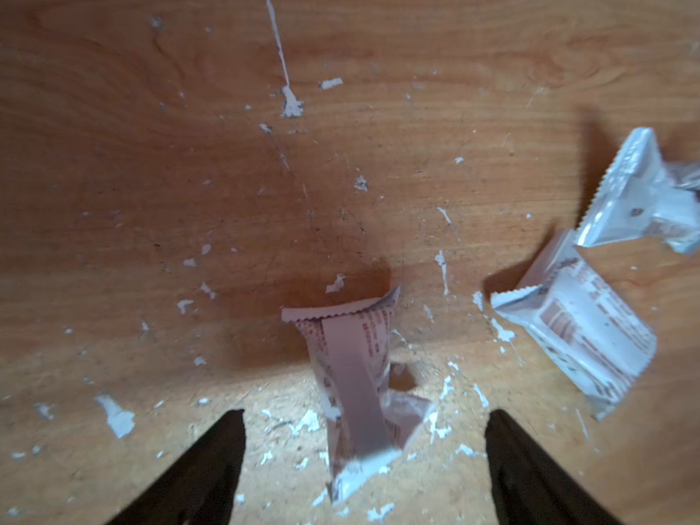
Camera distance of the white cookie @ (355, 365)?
About 112 mm
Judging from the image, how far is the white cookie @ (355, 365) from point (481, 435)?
About 94 mm
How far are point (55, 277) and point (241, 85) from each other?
About 102 mm
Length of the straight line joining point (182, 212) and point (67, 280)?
About 49 mm
